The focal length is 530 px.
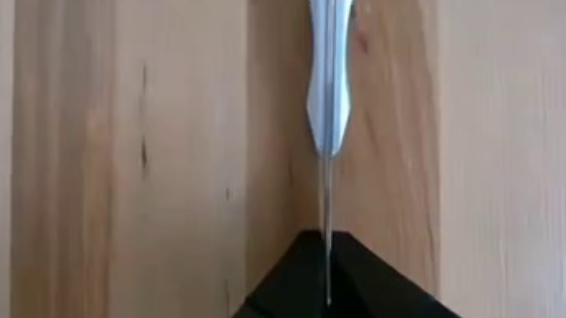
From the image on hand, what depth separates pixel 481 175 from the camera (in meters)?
0.090

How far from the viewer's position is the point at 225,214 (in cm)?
8.7

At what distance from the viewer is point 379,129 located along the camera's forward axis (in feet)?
0.289

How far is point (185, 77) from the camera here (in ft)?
0.281

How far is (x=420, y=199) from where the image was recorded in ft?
0.290

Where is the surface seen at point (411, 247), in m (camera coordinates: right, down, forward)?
(0.021, 0.015, 0.088)

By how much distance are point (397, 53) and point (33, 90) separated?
0.058m

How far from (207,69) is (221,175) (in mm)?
17

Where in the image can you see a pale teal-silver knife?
(330, 54)

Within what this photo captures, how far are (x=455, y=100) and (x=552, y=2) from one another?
0.025 meters

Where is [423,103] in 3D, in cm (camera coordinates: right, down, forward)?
(2.3, -0.9, 8.8)

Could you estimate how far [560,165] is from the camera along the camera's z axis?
9.4 centimetres

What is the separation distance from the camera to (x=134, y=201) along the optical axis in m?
0.084

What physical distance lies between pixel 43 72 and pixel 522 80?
79mm

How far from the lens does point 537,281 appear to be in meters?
0.094
